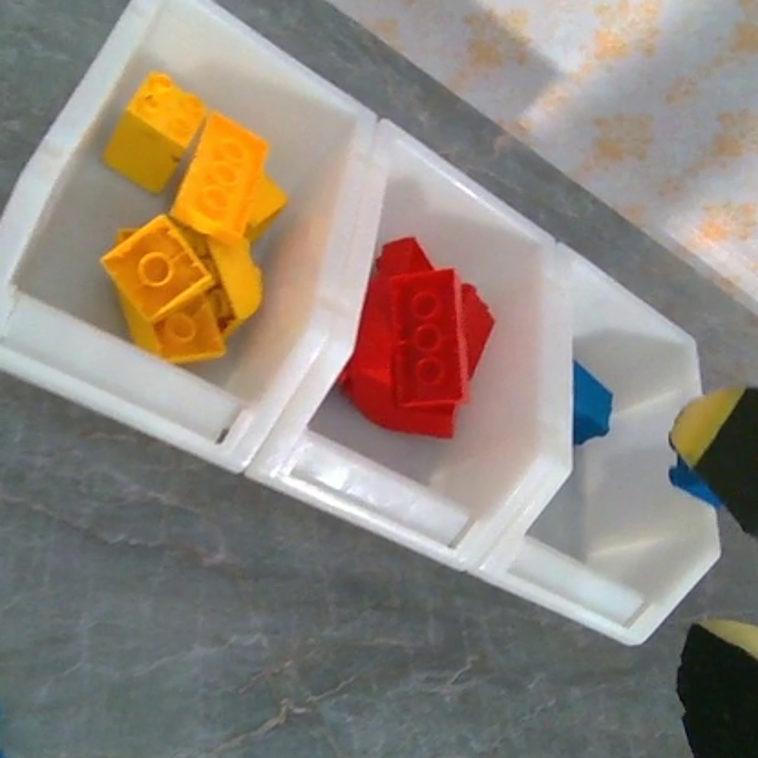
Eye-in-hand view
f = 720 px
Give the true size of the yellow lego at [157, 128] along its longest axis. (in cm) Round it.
5cm.
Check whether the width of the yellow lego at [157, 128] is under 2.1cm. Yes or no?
No
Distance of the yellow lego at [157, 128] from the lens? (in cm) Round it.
Close to 32cm.
